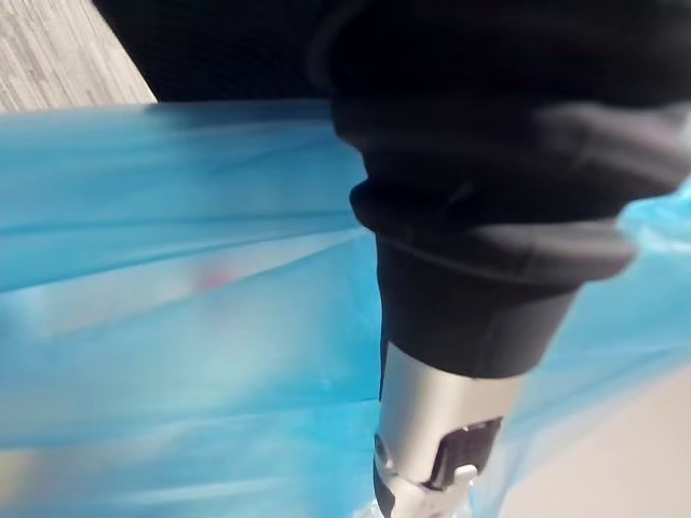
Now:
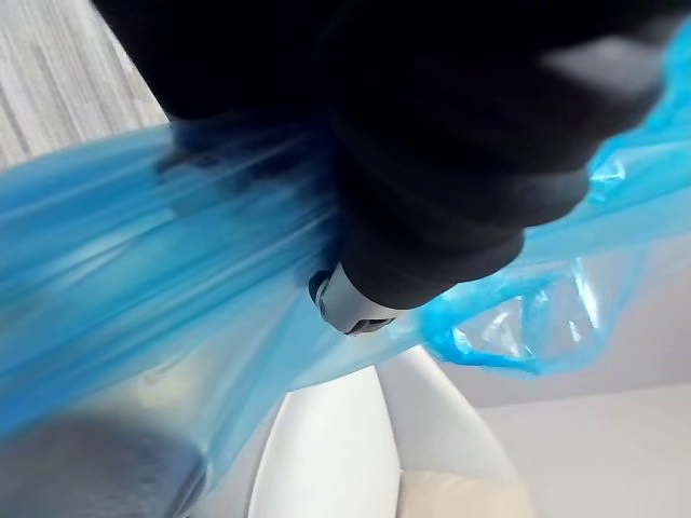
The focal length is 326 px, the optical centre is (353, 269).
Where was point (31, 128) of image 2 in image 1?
out of view
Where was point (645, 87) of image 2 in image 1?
on the gripper
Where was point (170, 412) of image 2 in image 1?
out of view
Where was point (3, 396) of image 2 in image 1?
out of view
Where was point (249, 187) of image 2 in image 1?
moved
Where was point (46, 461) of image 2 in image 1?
out of view
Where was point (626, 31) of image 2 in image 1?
on the gripper
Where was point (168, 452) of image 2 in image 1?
out of view
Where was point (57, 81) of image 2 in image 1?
out of view
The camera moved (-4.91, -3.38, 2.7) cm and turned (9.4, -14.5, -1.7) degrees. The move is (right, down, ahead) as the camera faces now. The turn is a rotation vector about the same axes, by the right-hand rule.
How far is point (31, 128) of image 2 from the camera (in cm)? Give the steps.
In image 1: out of view, so can't triangulate
Depth ≈ 61.6 cm
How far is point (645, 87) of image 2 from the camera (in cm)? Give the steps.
In image 1: it moves with the camera, so can't triangulate
Depth ≈ 4.0 cm
